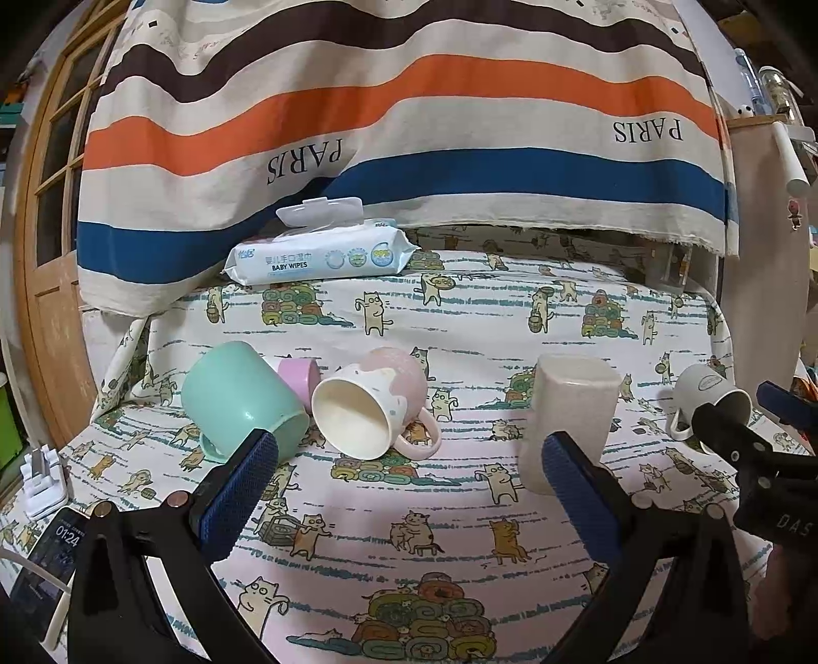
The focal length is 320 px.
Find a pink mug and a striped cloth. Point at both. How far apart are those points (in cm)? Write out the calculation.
Pink mug: at (384, 381), depth ≈ 25.8 cm
Striped cloth: at (555, 114), depth ≈ 30.2 cm
Difference in the image plane ≈ 39.8 cm
Depth difference = 30.2 - 25.8 = 4.4 cm
Total distance = √(difference in the image plane² + depth difference²) = √(39.8² + 4.4²) = 40.0 cm
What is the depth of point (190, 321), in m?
0.335
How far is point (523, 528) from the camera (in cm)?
18.4
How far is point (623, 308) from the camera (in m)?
0.351
